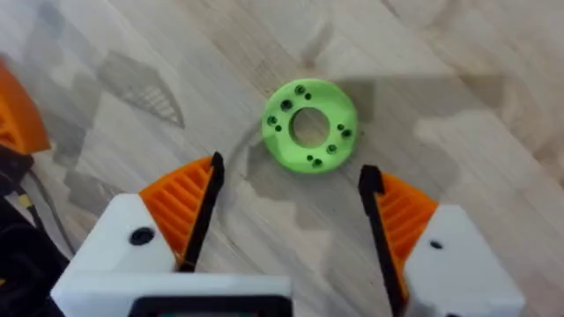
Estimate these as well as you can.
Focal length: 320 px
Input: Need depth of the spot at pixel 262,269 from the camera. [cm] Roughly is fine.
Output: around 35cm
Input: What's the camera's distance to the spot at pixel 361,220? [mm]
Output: around 320mm
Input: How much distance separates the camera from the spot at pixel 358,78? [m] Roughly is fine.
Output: around 0.30m
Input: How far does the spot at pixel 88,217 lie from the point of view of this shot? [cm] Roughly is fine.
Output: around 37cm
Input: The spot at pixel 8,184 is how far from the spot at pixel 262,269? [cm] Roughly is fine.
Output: around 30cm
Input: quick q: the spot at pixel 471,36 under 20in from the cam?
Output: yes
